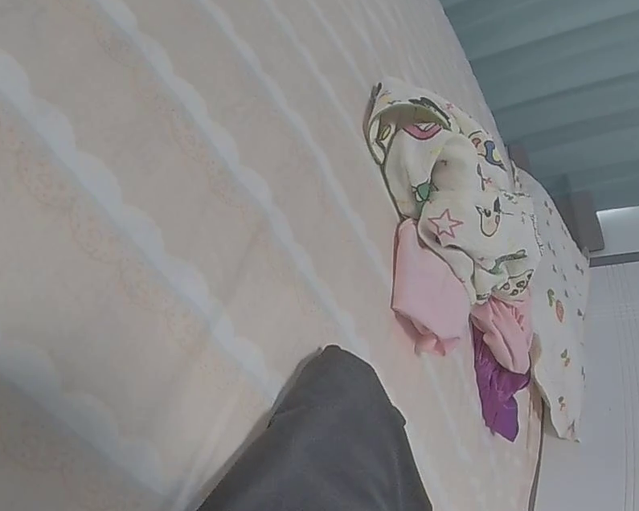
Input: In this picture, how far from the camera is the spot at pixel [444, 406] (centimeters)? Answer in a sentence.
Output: Looking through the camera, the spot at pixel [444, 406] is about 44.1 cm away.
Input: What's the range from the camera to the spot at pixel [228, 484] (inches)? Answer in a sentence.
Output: The z-distance from the camera to the spot at pixel [228, 484] is 6.4 in.
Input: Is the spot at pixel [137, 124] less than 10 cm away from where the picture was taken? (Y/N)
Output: N
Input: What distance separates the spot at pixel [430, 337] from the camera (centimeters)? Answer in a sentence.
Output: The spot at pixel [430, 337] appears at a camera distance of 38.0 cm.
